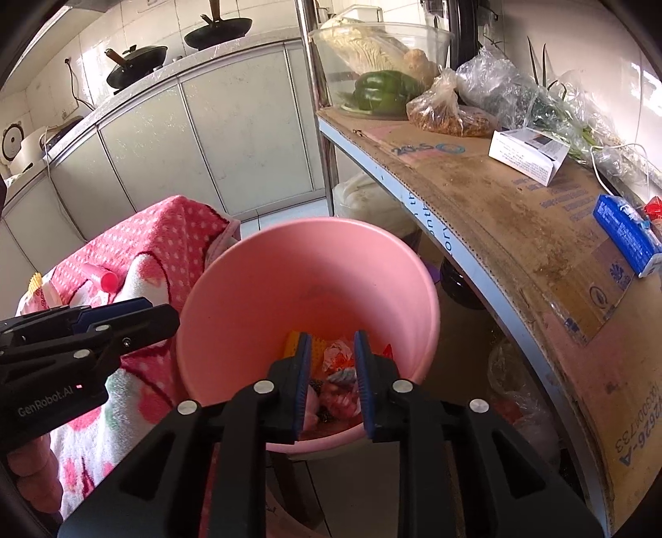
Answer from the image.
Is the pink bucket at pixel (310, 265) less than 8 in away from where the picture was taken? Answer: No.
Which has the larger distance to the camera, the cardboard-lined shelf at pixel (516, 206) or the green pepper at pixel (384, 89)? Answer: The green pepper.
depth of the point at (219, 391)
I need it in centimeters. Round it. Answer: Roughly 19 cm.
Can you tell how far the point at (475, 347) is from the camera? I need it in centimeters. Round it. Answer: Roughly 45 cm.
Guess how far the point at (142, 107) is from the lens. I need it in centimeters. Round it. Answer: Roughly 58 cm.
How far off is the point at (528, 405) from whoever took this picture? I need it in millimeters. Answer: Roughly 225 mm.
